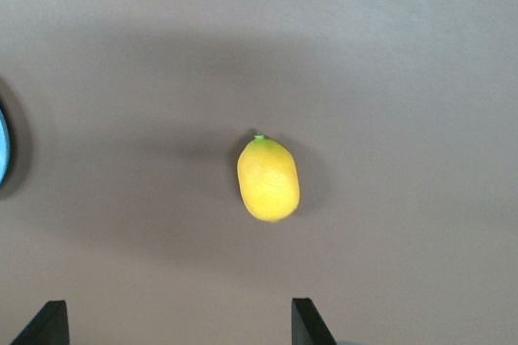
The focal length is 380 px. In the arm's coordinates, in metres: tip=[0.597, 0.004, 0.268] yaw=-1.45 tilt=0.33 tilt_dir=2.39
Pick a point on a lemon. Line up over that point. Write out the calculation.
Lemon: pixel (269, 180)
Going straight down, the gripper lands at: (248, 160)
Error right in the picture: about 0.020 m
Error up in the picture: about -0.017 m
Picture right, in the arm's axes = (cos(yaw), sin(yaw)) = (cos(-1.45), sin(-1.45)) = (0.121, -0.993)
Picture up, in the arm's axes = (-sin(yaw), cos(yaw)) = (0.993, 0.121)
Move = error right * picture right + error up * picture up = 0.020 * (0.121, -0.993) + (-0.017) * (0.993, 0.121) = (-0.014, -0.022) m
Target = tip + move = (0.597, 0.004) + (-0.014, -0.022) = (0.583, -0.018) m
Length of the move = sqrt((-0.014)^2 + (-0.022)^2) = 0.026 m
Lined up to begin with (within 0.02 m)? 0.026 >= 0.02, so no
